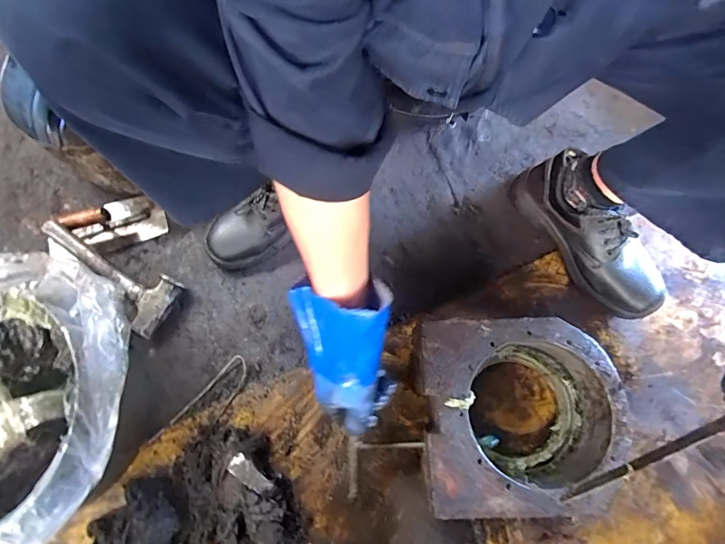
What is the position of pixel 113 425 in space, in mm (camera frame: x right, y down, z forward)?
(-285, 175, 467)

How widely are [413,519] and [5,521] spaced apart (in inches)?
18.45

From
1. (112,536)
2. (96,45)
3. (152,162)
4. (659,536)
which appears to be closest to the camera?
(96,45)

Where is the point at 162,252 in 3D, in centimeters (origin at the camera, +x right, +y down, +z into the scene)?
(-33.4, -3.3, 68.2)

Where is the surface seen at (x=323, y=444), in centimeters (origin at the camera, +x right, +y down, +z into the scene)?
(-5.5, 24.6, 59.5)

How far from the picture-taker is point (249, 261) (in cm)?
66.1

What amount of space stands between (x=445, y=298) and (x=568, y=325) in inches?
6.99

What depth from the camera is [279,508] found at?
534 mm

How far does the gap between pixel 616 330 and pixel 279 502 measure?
549mm

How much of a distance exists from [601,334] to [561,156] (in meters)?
0.275

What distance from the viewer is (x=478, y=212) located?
2.303ft

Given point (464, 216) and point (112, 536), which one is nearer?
point (112, 536)

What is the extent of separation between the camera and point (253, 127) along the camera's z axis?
306mm

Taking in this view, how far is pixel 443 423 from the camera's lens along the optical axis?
1.674ft

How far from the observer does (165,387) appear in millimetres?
605

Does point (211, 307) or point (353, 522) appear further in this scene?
point (211, 307)

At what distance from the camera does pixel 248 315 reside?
2.133 ft

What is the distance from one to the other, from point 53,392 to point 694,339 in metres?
0.926

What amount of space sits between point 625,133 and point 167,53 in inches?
30.48

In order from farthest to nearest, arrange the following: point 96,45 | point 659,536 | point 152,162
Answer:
1. point 659,536
2. point 152,162
3. point 96,45

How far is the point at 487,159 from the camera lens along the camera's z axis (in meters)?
0.729

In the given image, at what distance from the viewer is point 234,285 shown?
0.664 m

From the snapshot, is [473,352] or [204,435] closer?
[473,352]
